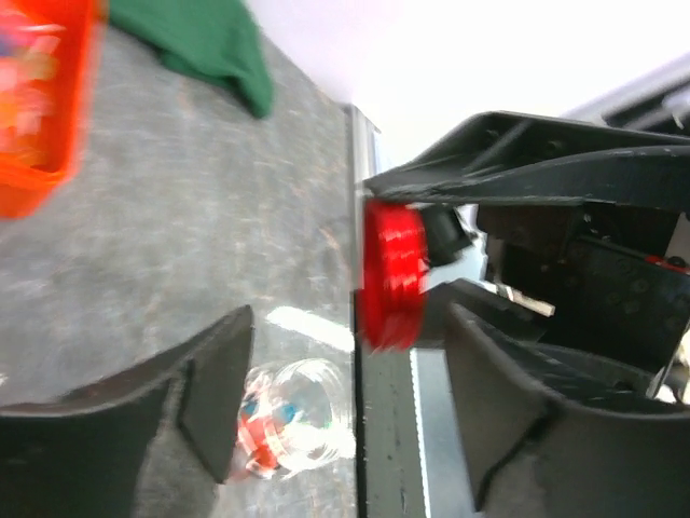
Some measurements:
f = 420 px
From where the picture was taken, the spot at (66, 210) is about 0.30m away.
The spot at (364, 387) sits 0.51m from the camera.
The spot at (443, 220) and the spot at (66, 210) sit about 0.40m from each other.
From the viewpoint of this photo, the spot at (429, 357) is 0.66m away.
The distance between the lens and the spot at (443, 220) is 0.54m.
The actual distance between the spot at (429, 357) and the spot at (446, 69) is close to 0.49m.
